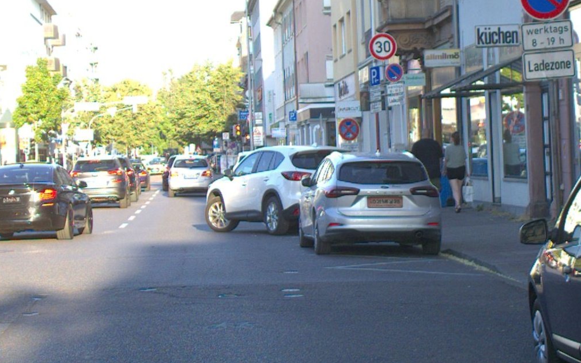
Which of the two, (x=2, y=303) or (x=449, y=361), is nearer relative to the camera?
(x=449, y=361)

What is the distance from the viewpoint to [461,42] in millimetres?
47452

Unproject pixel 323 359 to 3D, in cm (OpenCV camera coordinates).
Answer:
(24, 128, 1438)

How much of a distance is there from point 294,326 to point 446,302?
9.09 feet

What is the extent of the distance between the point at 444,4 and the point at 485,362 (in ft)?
118

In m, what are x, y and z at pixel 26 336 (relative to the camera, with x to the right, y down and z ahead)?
(-2.17, 1.27, 16.23)

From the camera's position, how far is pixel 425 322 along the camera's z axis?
17.0 metres

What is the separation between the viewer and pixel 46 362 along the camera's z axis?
14.2 m

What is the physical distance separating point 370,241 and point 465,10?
17740 mm

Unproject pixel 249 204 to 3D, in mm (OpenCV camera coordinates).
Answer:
(-793, 447, 38399)

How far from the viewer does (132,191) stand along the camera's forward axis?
2408 inches

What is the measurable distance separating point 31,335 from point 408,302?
4.42 metres

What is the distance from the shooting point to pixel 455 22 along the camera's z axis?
4721 centimetres

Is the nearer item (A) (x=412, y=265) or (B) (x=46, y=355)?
(B) (x=46, y=355)

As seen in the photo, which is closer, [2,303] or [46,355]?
[46,355]

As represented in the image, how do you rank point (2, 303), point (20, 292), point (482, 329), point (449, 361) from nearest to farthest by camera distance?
point (449, 361) → point (482, 329) → point (2, 303) → point (20, 292)

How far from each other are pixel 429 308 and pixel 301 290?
276 cm

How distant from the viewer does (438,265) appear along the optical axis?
83.2 ft

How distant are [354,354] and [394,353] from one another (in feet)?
0.96

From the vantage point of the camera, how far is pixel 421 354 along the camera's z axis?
47.5 feet

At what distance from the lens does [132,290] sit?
21.6m

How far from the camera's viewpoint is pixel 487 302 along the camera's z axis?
1906 centimetres

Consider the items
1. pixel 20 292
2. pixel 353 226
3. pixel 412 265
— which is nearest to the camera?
pixel 20 292
